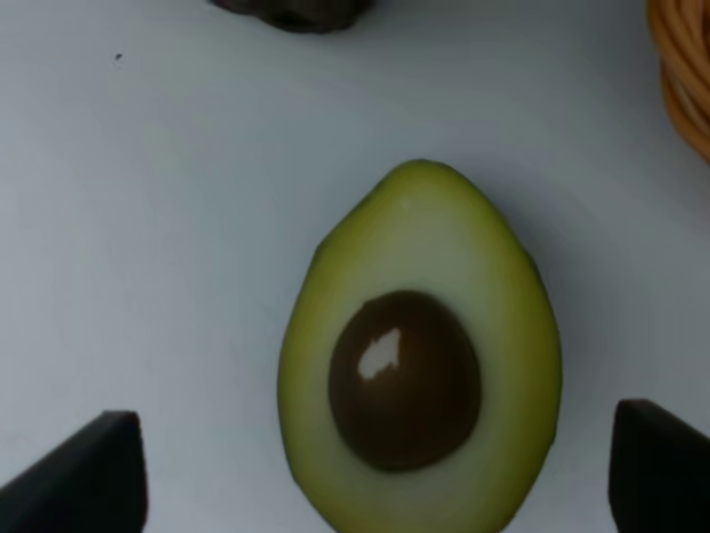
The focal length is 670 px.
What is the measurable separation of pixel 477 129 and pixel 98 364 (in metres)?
0.138

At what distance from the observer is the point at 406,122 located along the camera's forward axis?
0.700 ft

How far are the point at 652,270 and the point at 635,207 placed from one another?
0.021 meters

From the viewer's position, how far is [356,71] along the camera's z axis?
214mm

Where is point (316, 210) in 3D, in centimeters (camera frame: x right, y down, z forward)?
(-1.3, -1.8, 20.9)

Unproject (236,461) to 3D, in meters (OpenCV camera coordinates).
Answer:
(-0.036, 0.058, 0.205)

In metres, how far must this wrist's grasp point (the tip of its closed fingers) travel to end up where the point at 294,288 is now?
0.094

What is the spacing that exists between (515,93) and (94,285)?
0.144 meters

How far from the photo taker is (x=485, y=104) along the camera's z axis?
217 mm

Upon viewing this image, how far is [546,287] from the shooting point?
0.698 feet

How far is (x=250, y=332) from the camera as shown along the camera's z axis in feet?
0.675

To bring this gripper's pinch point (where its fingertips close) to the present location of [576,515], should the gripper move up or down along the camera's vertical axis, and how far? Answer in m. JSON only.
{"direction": "down", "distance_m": 0.045}

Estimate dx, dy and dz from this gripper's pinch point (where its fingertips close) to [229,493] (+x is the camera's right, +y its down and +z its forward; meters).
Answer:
(-0.041, 0.038, 0.084)

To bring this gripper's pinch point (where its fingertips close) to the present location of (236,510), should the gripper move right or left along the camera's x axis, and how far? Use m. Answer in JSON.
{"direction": "left", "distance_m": 0.039}

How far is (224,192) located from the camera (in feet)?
0.684

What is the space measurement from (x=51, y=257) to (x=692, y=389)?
0.199 m

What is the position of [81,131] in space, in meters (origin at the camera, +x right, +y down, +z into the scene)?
(-0.084, -0.041, 0.208)

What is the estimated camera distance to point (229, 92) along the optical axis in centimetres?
21.1

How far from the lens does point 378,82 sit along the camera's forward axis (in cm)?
21.4

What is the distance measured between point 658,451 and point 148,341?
5.76 inches

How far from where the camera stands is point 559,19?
22.0cm

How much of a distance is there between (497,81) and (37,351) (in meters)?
0.165
